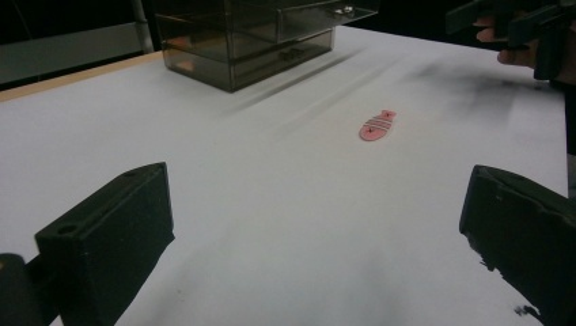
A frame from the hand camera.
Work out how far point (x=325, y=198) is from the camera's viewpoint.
20.8cm
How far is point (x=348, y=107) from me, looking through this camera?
32.6cm
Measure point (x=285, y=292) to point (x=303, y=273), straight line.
1.5cm
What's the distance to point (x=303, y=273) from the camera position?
16.0cm
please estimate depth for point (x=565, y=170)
24.4cm
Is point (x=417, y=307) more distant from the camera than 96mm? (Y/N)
Y
